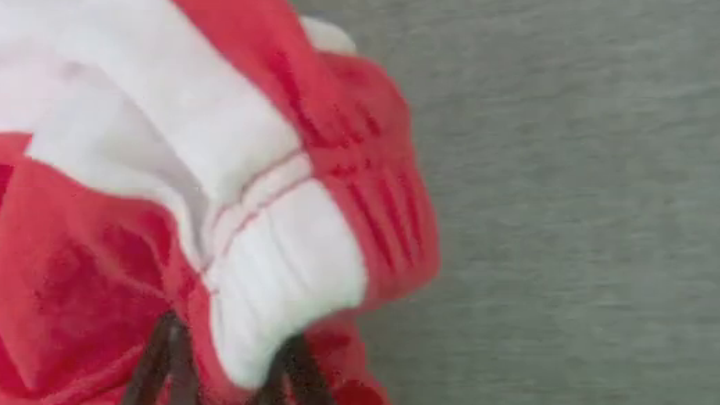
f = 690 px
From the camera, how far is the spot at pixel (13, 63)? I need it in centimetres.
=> About 14.6 cm
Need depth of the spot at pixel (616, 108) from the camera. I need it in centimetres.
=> About 13.2 cm
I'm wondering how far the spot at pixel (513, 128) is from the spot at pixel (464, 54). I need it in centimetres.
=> About 1.7 cm
